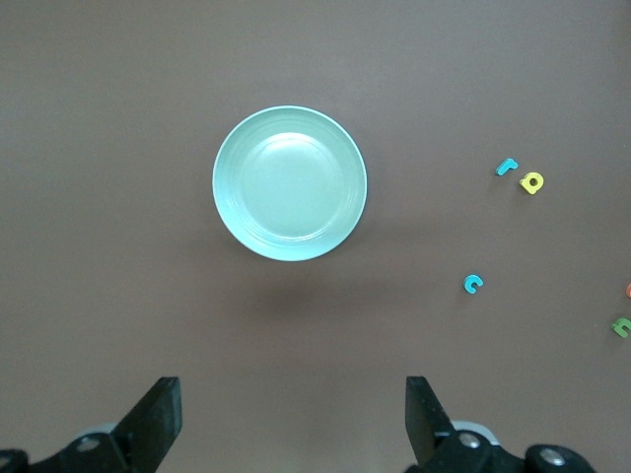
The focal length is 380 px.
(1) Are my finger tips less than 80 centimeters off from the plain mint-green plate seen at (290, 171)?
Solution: yes
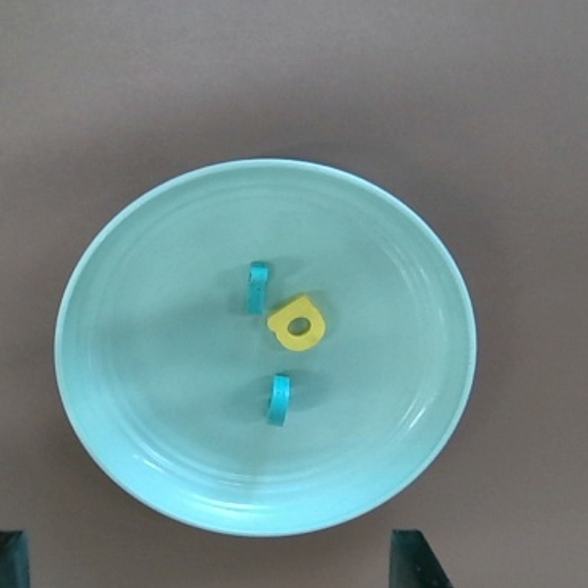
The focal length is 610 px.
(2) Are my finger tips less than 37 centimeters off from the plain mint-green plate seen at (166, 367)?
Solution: yes
